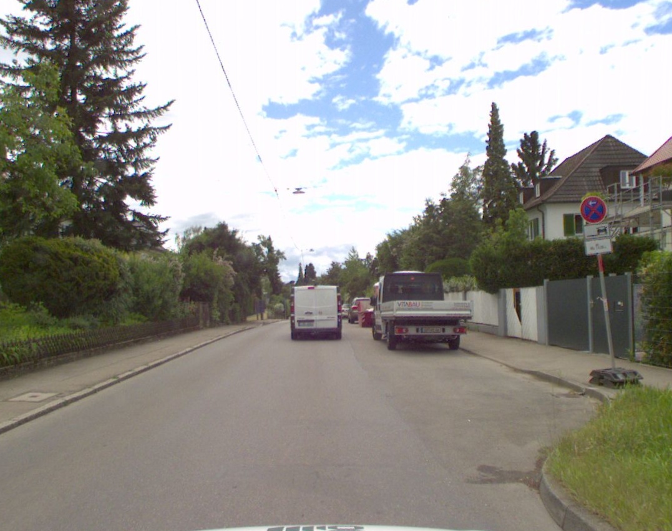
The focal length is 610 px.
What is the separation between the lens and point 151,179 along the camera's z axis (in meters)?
27.6

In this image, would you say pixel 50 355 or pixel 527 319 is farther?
pixel 527 319

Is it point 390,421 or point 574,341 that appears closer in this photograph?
point 390,421

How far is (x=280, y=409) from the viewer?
7849 millimetres

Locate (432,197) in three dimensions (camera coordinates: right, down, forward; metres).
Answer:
(5.26, -3.70, 34.64)

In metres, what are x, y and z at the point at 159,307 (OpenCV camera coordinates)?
(-6.74, 1.60, 22.42)

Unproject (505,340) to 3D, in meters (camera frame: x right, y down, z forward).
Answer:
(4.87, 2.18, 17.83)

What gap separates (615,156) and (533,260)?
2274cm

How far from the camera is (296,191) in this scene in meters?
26.5

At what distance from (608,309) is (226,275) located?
26716 millimetres

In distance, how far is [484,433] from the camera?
253 inches

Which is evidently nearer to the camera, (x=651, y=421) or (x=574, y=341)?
(x=651, y=421)

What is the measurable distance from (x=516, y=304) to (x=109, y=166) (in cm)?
1928

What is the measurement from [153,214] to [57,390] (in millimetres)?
21609

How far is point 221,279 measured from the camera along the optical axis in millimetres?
35417

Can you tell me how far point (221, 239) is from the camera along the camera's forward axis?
44759 millimetres

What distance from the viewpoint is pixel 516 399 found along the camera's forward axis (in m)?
8.58

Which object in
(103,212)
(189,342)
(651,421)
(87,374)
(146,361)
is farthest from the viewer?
(103,212)

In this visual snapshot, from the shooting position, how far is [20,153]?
1581 cm

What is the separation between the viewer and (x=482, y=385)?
392 inches

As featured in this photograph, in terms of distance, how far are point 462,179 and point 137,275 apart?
33.9 m

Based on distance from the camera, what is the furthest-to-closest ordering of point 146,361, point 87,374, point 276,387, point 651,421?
point 146,361 → point 87,374 → point 276,387 → point 651,421

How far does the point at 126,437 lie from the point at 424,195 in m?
29.2
